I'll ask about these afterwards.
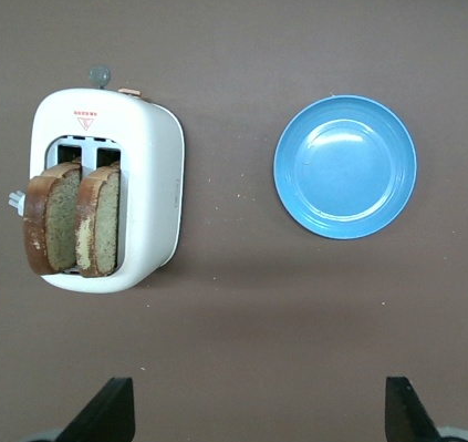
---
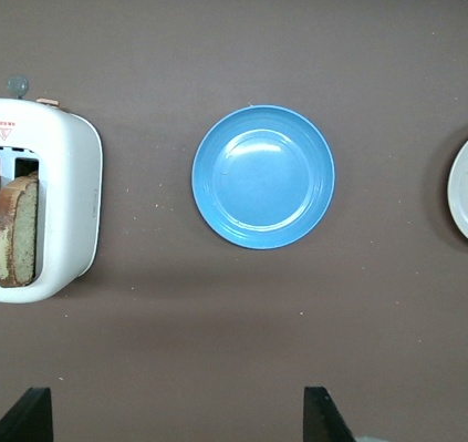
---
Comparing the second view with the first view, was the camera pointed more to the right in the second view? yes
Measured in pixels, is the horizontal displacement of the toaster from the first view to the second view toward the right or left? left
